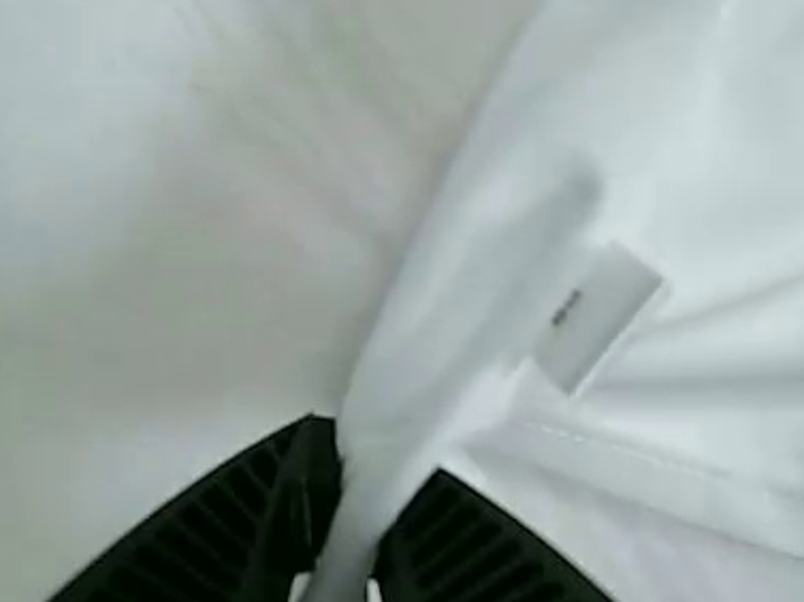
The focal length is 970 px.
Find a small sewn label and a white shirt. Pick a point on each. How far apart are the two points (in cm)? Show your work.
Small sewn label: at (593, 312), depth ~ 15.3 cm
White shirt: at (738, 82), depth ~ 15.1 cm
Offset in the image plane ~ 4.2 cm
Depth offset = 15.3 - 15.1 = 0.2 cm
Distance = sqrt(offset in the image plane**2 + depth offset**2) = sqrt(4.2**2 + 0.2**2) = 4.2 cm
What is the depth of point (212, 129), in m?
0.165
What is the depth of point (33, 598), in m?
0.207
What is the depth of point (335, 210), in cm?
17.0
